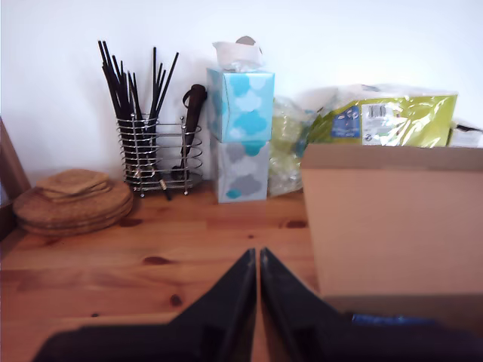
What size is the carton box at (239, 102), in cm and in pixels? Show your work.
Actual size ≈ 11.7 cm
Endpoints: (237, 141), (241, 73)
Size in pixels = sqrt((241 - 237)^2 + (141 - 73)^2) = 68 px
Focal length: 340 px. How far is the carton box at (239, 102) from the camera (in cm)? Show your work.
Depth = focal length * actual size / size in pixels = 340 * 11.7 / 68 = 58.5 cm
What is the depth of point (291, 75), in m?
0.693
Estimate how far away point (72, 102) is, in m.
0.659
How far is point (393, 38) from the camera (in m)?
0.689
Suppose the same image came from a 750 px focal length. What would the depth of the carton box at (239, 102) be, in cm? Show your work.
Depth = focal length * actual size / size in pixels = 750 * 11.7 / 68 = 129.0 cm
